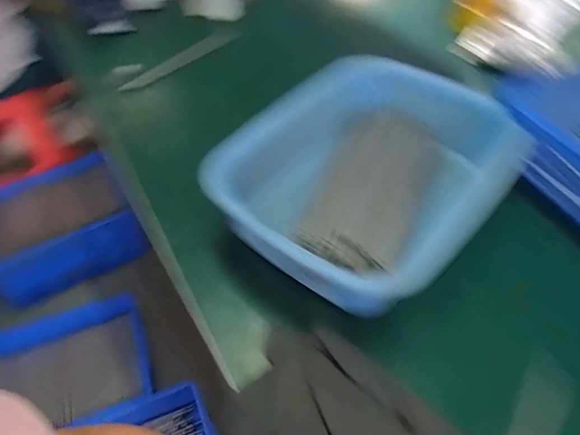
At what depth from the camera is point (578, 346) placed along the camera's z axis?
48.6 centimetres

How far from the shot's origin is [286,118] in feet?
1.741

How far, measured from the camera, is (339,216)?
49.0cm

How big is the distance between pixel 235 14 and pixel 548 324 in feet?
2.412

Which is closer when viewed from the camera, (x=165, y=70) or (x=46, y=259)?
(x=165, y=70)

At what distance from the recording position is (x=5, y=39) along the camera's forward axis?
1006 mm

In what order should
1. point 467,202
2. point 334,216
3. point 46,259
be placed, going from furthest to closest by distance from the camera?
point 46,259 → point 334,216 → point 467,202

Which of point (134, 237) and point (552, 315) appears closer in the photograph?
point (552, 315)

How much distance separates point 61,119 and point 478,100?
1.159m

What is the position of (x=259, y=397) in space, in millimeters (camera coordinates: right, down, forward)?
(-28, 160, 395)

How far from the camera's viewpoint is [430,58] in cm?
89.6

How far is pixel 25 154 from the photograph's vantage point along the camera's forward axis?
4.198 feet

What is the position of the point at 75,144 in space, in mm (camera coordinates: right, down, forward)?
(-670, -228, 1369)

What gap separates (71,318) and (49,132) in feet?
1.808

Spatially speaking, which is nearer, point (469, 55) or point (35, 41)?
point (469, 55)

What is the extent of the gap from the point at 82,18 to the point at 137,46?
0.129 meters

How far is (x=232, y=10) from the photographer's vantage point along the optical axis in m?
0.855

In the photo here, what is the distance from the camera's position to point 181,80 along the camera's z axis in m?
0.777

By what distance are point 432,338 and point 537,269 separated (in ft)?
0.473

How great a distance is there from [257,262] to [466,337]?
26.3cm

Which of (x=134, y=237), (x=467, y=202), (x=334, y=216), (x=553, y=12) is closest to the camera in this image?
(x=467, y=202)

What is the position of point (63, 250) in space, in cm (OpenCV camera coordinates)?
(-58.6, 8.5, 113.1)

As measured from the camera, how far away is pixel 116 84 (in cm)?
72.1
